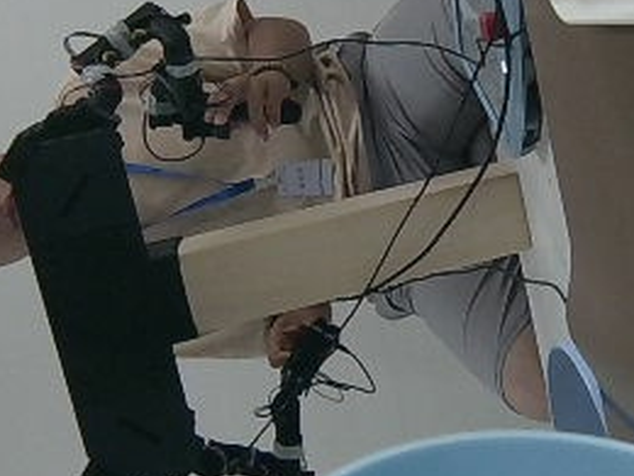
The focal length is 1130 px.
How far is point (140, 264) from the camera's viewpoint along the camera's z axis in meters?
1.27

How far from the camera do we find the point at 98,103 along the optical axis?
1.28m

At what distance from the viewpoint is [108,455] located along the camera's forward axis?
4.295 ft

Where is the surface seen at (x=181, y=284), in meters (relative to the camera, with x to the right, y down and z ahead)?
(-0.148, 0.051, 1.285)

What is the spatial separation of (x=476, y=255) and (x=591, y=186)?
2.252ft

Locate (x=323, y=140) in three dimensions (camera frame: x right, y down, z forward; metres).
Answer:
(0.010, -0.147, 1.713)

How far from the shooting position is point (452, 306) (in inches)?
62.61

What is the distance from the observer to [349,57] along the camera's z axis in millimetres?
1713

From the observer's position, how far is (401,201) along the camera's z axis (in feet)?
4.20

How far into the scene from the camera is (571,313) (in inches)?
27.67

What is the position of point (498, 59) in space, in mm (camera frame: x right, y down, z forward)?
(177, -174, 1094)

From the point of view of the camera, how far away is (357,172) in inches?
66.08

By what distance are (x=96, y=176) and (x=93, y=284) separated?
0.385 feet

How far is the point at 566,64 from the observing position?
593 mm
